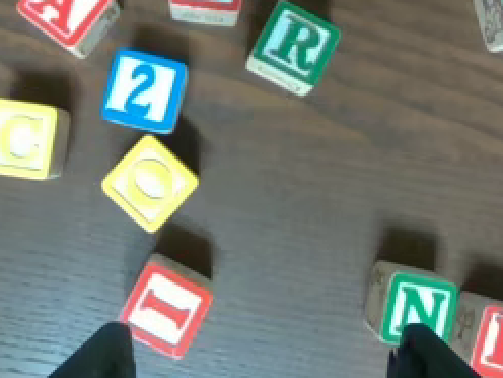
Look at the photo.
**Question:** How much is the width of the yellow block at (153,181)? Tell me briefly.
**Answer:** Probably around 30mm.

